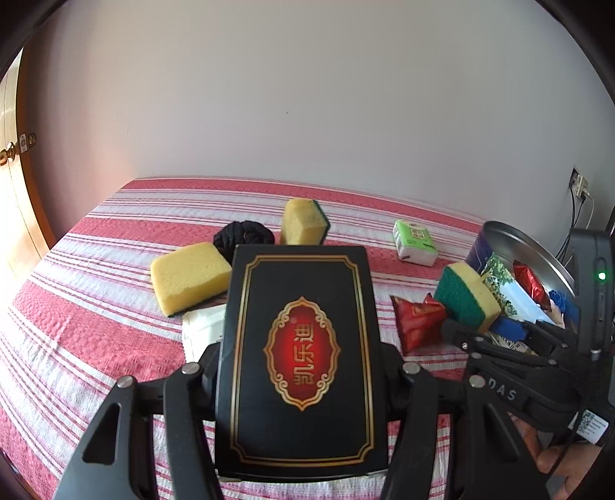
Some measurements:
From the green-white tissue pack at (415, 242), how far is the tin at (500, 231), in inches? Somewhere around 6.7 inches.
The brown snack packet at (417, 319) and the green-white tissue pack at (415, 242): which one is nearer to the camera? Looks like the brown snack packet.
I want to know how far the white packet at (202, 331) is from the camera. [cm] About 15.6 centimetres from the camera.
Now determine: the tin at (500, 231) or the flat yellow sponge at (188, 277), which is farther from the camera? It's the tin.
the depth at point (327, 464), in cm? Close to 5.2 centimetres.
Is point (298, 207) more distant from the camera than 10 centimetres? Yes
